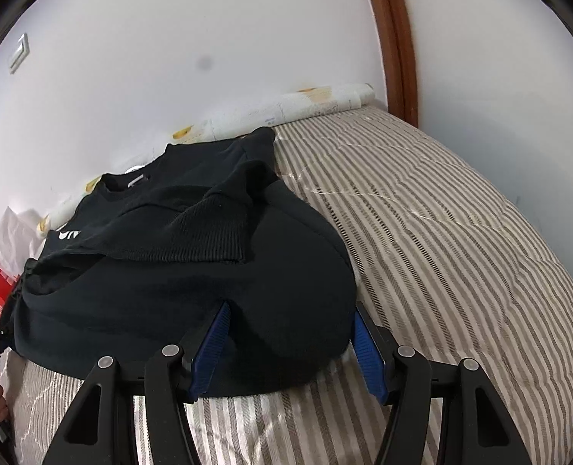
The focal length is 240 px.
### Compute the norm of the vector from the striped mattress at 436,233 to the point at 138,99. No need to be exact.
50 cm.

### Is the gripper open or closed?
The gripper is open.

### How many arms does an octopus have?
Eight arms

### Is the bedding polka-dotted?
No, the bedding has stripes, not polka dots.

### What depth does the camera see the striped mattress at 436,233 at? No need to be exact.
15 cm.

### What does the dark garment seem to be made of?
It seems to be made of fabric.

